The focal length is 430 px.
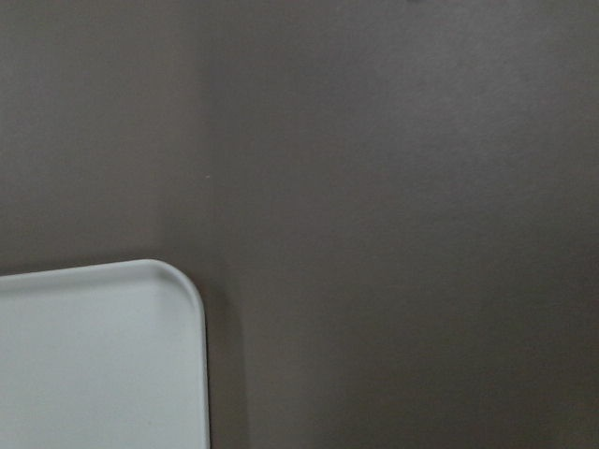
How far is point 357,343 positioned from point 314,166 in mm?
97

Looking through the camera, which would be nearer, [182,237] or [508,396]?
[508,396]

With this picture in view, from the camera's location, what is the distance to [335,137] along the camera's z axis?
0.784ft

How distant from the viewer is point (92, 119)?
0.923 feet

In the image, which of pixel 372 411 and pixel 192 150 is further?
pixel 192 150

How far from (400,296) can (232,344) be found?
9.3 centimetres

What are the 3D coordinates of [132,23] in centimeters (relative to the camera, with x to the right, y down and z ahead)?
(-11.1, -13.2, 28.5)

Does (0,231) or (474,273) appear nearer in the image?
(474,273)

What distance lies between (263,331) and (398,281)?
76 millimetres

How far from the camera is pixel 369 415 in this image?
213mm

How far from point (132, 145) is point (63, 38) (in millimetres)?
102

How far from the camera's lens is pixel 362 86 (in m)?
0.24

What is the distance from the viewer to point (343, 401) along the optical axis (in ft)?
0.71

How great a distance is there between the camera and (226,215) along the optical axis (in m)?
0.25

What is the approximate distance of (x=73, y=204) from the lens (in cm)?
27.5

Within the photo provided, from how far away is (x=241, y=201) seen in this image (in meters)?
0.25

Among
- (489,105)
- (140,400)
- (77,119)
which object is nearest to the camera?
(489,105)

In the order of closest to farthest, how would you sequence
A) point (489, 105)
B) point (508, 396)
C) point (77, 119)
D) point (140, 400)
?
point (508, 396) < point (489, 105) < point (140, 400) < point (77, 119)

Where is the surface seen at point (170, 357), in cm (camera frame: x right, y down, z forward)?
(-7.2, 7.5, 24.1)

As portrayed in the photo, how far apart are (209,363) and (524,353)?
0.522ft

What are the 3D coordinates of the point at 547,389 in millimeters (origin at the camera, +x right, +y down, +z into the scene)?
(112, 76, 196)

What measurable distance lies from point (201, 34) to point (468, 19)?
6.17 inches

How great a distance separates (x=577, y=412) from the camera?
192mm
